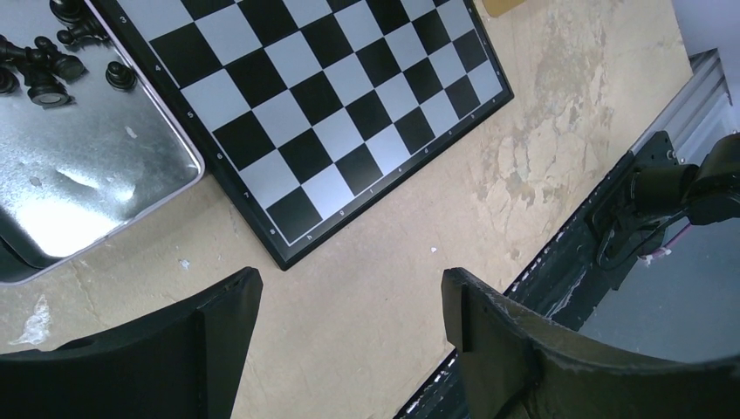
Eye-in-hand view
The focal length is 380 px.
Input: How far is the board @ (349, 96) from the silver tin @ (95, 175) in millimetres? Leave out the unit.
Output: 180
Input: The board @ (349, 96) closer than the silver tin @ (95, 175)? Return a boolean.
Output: False
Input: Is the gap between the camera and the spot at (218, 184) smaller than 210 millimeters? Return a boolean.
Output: False
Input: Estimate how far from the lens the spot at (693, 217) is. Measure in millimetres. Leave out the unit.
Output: 409
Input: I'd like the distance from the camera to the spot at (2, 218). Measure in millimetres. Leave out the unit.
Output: 214
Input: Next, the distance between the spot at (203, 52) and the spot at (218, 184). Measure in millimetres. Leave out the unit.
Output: 88
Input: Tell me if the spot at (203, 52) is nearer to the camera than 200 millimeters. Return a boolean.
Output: False
